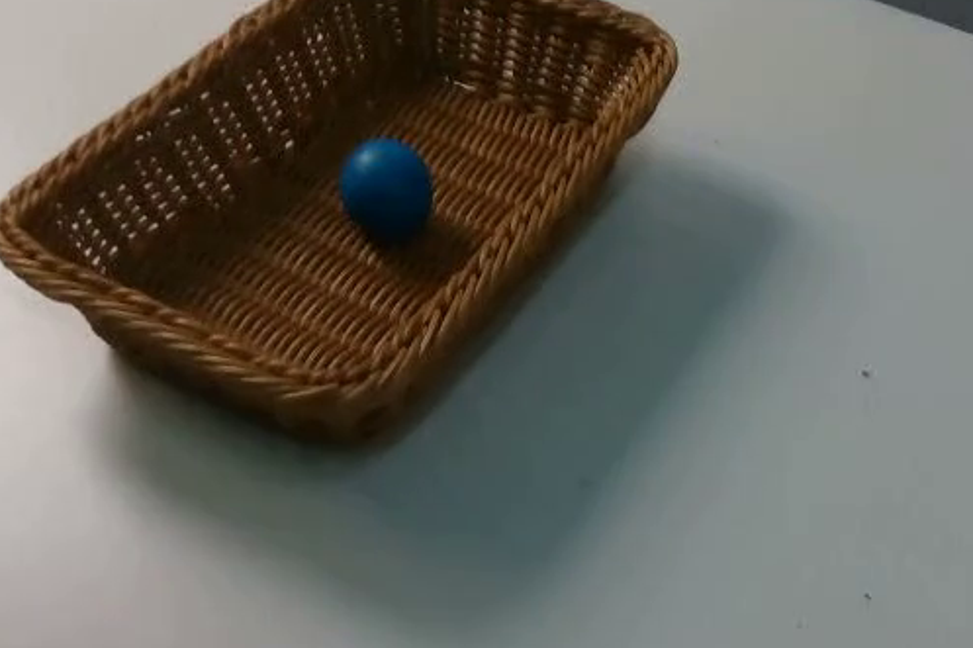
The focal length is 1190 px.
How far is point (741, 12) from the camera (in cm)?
73.4
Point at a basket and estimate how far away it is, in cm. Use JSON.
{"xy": [173, 331], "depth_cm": 45.3}
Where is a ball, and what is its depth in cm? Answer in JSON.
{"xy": [388, 188], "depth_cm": 54.4}
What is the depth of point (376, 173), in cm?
54.5
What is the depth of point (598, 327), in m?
0.555
